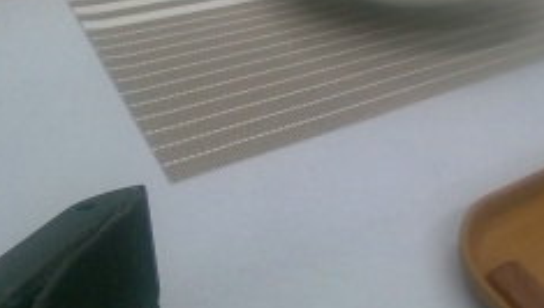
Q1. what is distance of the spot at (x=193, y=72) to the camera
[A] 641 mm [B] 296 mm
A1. [B]

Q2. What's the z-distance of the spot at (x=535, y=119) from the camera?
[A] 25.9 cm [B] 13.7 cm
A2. [A]

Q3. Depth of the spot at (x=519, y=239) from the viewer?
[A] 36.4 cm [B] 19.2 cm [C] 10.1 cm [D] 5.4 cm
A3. [B]

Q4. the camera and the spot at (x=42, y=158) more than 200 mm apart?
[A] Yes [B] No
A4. [A]

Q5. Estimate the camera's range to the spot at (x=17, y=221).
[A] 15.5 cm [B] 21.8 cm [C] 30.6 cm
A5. [B]

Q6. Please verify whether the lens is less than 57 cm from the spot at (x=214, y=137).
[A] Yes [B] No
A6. [A]

